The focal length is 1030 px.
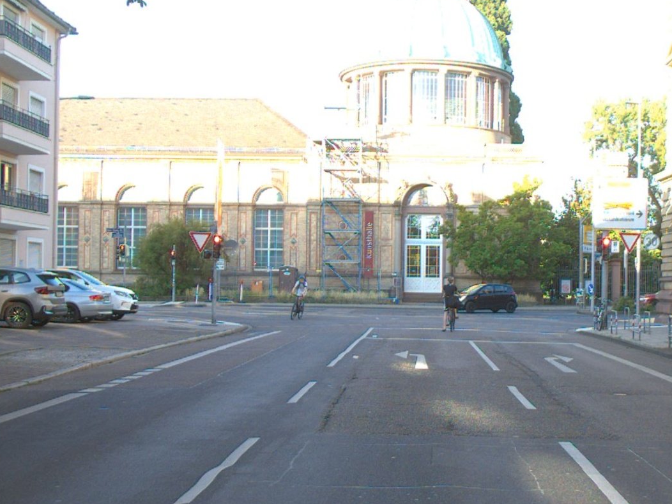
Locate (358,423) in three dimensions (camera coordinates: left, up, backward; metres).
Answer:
(-0.25, -1.82, -11.44)

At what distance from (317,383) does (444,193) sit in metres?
55.7

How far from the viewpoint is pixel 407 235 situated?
72.1 metres

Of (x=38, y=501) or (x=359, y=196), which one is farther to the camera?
(x=359, y=196)

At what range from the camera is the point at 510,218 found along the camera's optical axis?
222ft

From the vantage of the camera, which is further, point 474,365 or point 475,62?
point 475,62

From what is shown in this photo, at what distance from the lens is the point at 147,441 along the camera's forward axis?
10.3 m

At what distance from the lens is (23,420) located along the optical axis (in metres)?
12.2

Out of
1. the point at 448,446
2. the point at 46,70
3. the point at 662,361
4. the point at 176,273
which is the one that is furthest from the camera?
the point at 176,273

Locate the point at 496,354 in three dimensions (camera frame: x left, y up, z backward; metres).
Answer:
(-3.66, -2.24, -23.35)

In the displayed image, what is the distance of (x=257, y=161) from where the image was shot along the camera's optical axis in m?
73.7

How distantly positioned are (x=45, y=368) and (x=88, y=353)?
11.9ft

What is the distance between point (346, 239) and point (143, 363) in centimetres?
5149

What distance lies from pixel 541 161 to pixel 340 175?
14037 millimetres

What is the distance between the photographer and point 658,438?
1041 cm

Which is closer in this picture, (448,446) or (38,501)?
(38,501)

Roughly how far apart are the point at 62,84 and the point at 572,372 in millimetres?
30899

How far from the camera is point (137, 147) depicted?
76104mm

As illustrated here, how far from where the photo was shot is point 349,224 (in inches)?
2838

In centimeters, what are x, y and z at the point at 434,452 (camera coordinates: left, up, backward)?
(-89, -173, -928)

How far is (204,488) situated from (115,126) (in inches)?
2917

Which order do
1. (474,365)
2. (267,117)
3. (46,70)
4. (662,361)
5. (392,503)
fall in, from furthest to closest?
1. (267,117)
2. (46,70)
3. (662,361)
4. (474,365)
5. (392,503)

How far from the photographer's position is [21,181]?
39725mm
